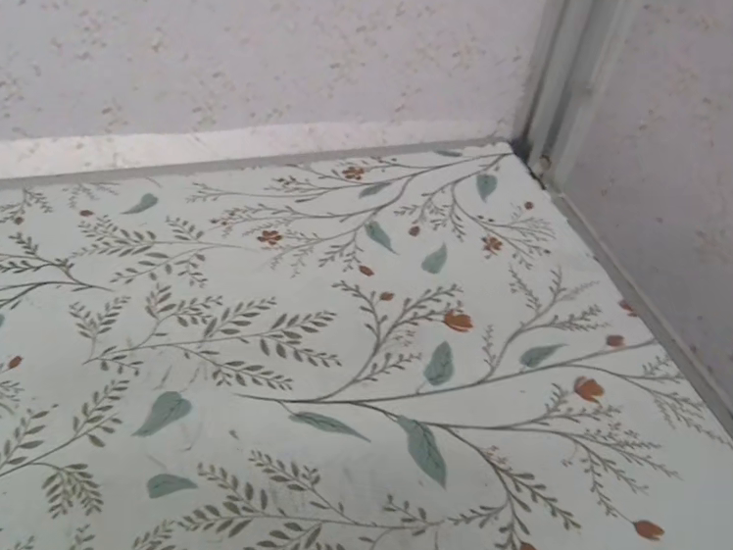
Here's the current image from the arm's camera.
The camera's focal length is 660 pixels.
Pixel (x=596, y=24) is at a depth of 51.2 cm.
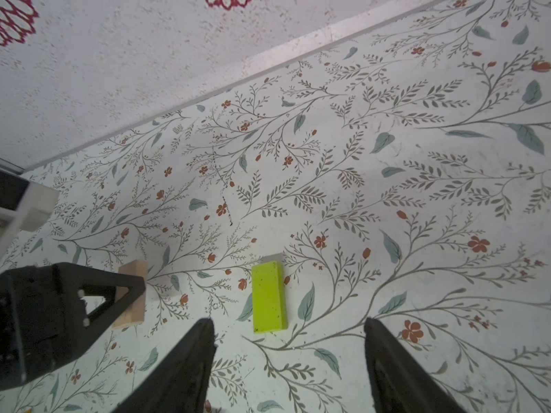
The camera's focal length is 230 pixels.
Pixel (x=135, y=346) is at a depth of 28.4 cm.
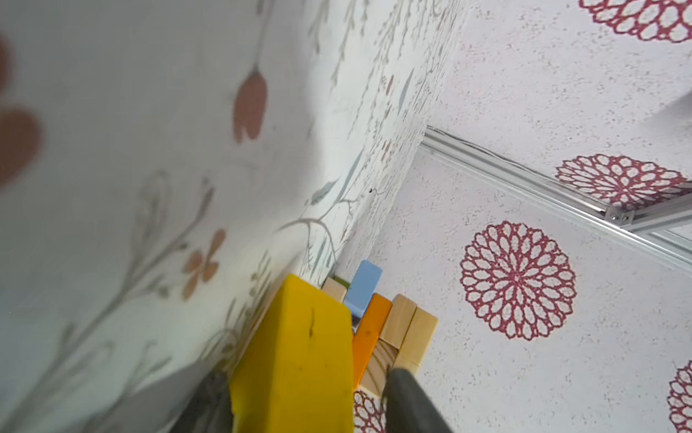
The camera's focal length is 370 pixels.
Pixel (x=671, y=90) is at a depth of 47.1 cm.
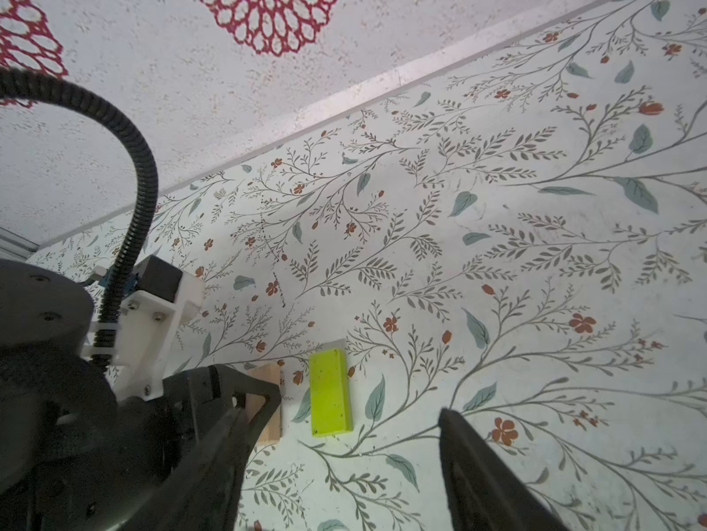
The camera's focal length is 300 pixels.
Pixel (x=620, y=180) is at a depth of 25.2 cm.
